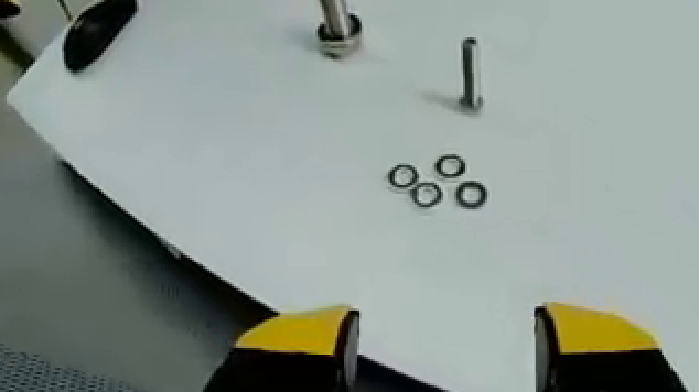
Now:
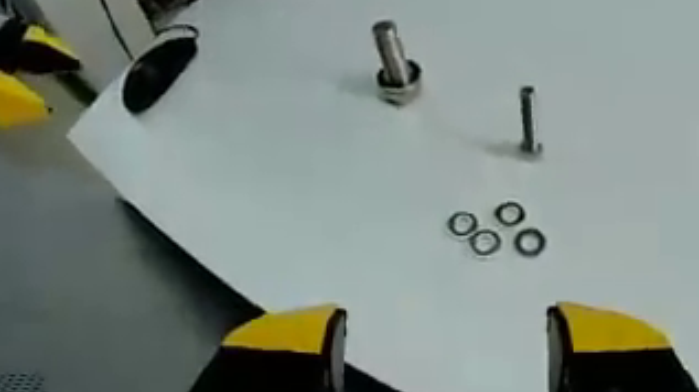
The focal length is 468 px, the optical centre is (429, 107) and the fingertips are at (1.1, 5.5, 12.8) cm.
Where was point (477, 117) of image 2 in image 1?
[418, 70]
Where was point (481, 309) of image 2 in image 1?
[425, 262]
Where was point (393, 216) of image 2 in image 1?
[333, 169]
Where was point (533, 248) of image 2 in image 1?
[475, 201]
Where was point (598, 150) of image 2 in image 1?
[540, 106]
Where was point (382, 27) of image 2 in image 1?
out of view
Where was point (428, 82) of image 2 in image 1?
[369, 36]
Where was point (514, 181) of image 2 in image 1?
[455, 134]
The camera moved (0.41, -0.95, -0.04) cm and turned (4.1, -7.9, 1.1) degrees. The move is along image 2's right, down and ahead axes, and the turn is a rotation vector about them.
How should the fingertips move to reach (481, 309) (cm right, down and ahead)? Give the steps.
In image 1: (425, 262)
Lens distortion: too large to triangulate
Depth ~ 24.7 cm
Right of the camera ~ 3.0 cm
Down from the camera ~ 11.5 cm
From the fingertips = (right, down, depth) - fingertips = (3.0, 11.5, 24.7) - (1.1, 5.5, 12.8) = (1.9, 6.0, 11.9) cm
Between the fingers? no
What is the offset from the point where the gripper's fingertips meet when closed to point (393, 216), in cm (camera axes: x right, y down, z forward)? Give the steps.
In image 1: (333, 169)
Lens distortion: too large to triangulate
Depth ~ 30.1 cm
Right of the camera ~ -2.3 cm
Down from the camera ~ 7.2 cm
From the fingertips = (right, down, depth) - fingertips = (-2.3, 7.2, 30.1) - (1.1, 5.5, 12.8) = (-3.4, 1.7, 17.3) cm
Between the fingers? no
